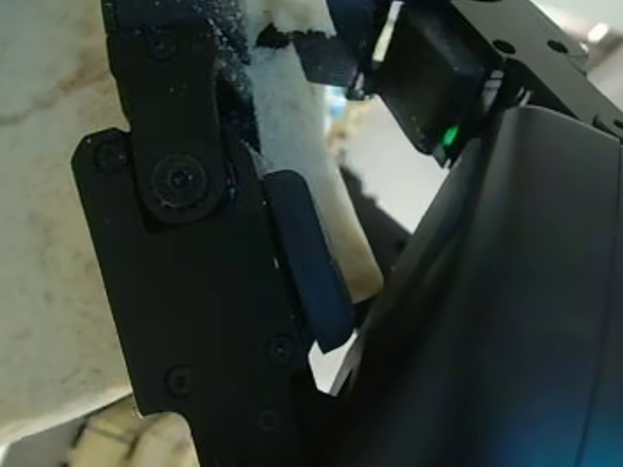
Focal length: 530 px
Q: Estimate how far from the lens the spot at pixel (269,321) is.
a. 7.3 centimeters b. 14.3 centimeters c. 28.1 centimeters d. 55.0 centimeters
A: a
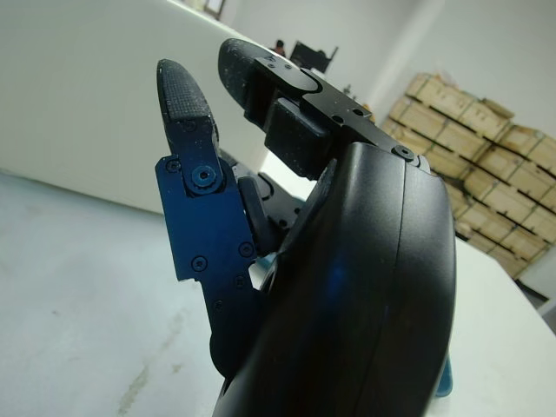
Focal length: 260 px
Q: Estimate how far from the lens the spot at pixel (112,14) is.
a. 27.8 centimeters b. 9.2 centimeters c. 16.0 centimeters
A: c
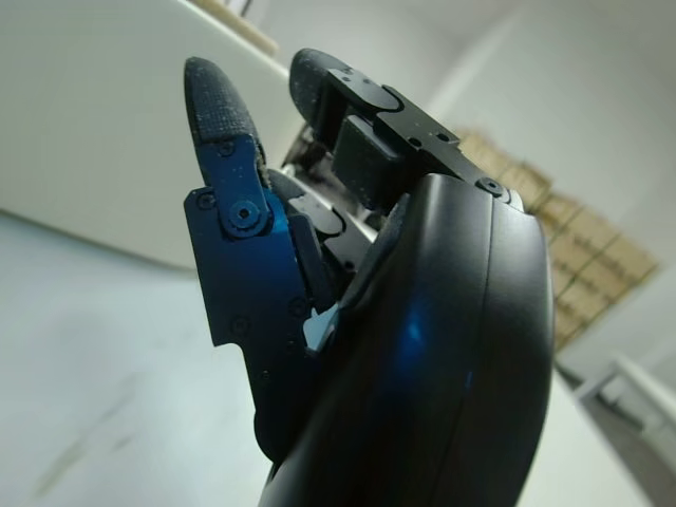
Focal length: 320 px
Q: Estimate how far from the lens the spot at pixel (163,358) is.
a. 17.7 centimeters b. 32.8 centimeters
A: a
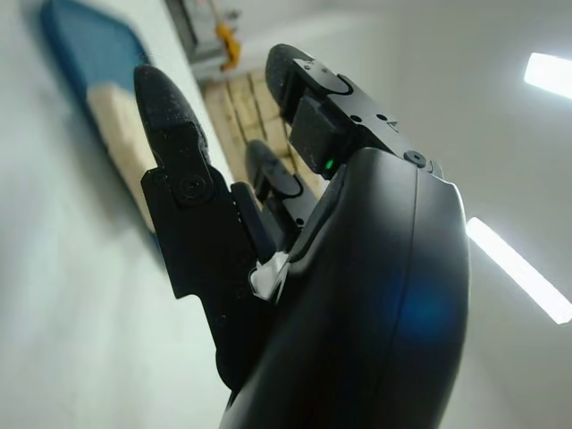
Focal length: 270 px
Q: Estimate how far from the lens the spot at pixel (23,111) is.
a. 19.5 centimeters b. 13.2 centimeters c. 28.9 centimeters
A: b
